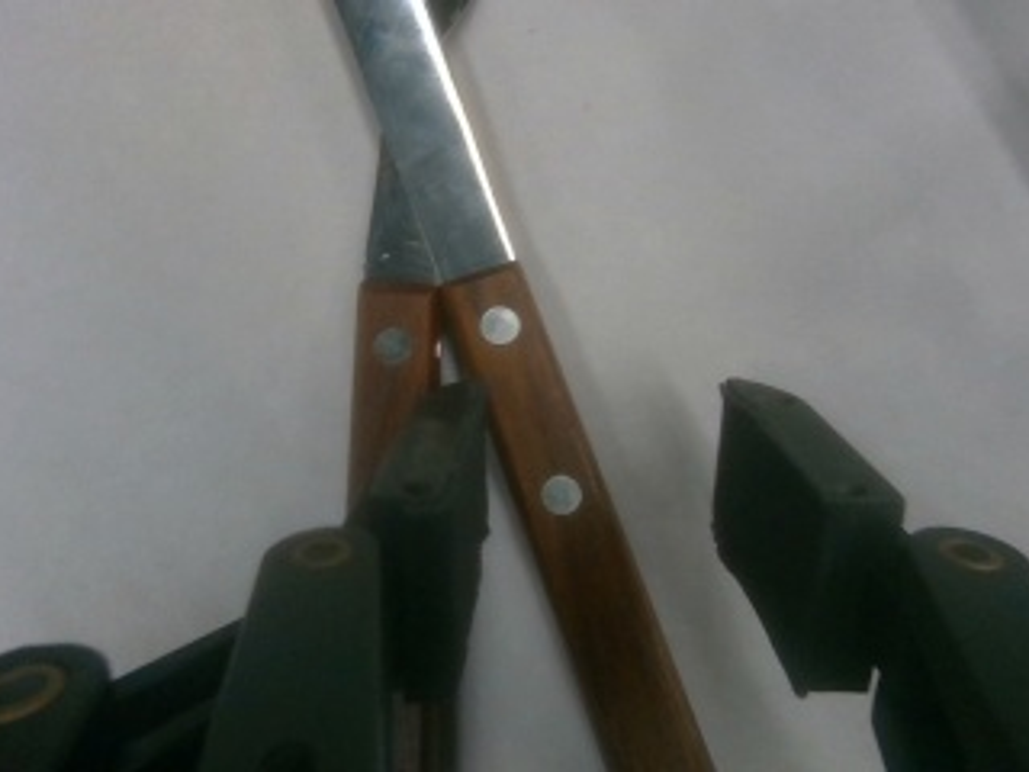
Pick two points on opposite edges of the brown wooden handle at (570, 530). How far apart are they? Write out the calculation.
Actual size ≈ 1.3 cm
Edge pixels: (534, 544), (615, 513)
Apparent size = sqrt((615 - 534)^2 + (544 - 513)^2) = 87 px
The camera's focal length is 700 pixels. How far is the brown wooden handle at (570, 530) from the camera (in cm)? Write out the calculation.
Depth = focal length * actual size / apparent size = 700 * 1.3 / 87 = 10.5 cm
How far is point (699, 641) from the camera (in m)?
0.12
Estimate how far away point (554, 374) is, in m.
0.11
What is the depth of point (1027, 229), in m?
0.12
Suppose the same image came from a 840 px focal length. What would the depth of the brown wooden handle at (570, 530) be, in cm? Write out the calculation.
Depth = focal length * actual size / apparent size = 840 * 1.3 / 87 = 12.6 cm
